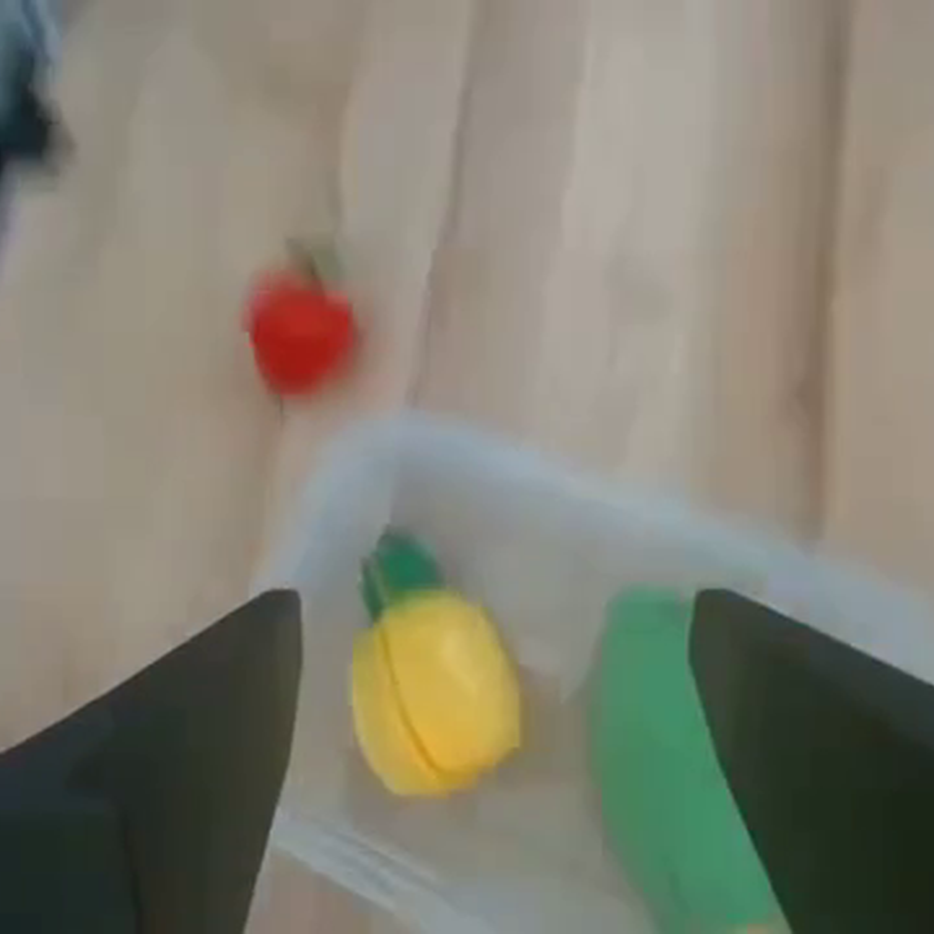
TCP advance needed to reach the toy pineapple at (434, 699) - 101mm
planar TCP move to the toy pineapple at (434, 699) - 9mm left, 86mm down
